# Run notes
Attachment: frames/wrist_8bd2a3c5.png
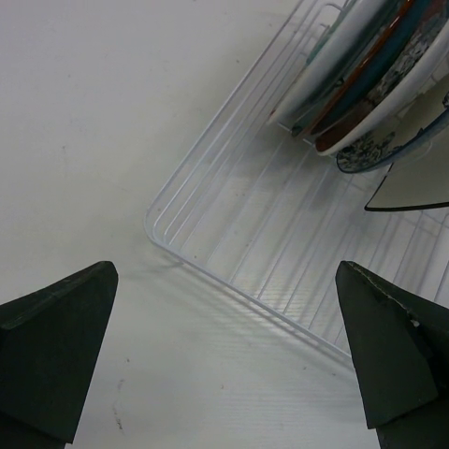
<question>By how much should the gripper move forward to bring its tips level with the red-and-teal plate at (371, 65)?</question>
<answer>19.2 centimetres</answer>
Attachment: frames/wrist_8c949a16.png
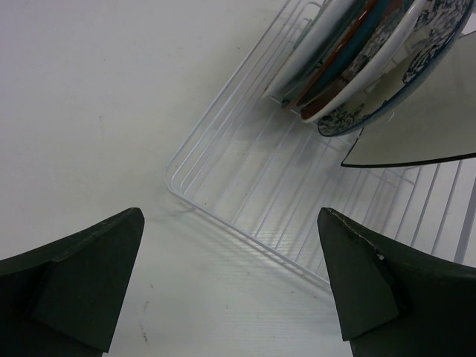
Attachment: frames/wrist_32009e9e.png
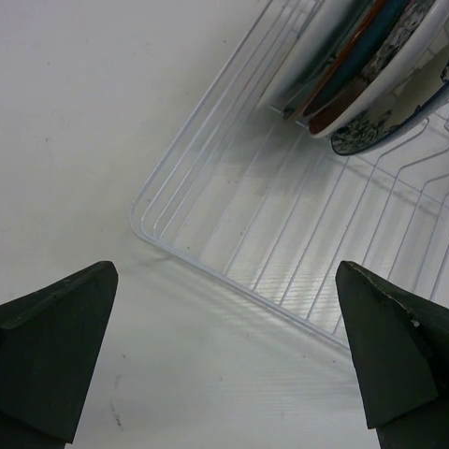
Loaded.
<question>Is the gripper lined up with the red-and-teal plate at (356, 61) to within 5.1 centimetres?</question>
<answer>no</answer>
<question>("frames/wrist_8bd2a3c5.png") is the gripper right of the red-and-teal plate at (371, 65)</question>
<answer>no</answer>
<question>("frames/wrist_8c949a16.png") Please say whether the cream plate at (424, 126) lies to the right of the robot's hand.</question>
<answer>yes</answer>
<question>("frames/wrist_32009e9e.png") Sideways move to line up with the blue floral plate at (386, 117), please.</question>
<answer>right 13.2 centimetres</answer>
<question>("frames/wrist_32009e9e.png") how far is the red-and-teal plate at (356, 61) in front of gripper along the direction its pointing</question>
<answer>19.1 centimetres</answer>
